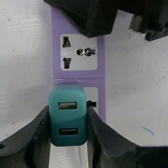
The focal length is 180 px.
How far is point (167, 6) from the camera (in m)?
0.098
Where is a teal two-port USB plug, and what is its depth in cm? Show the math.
Pixel: (67, 100)
Endpoints: (49, 116), (86, 114)
Apparent size = √((86 − 49)² + (116 − 114)²) = 37 px
Real size ≈ 2.5 cm
Distance from the camera = focal length × real size / apparent size = 180 × 2.5 / 37 = 12.2 cm
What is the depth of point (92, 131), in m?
0.094
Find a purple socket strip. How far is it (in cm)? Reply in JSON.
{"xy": [78, 54], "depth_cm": 16.3}
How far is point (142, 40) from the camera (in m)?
0.227
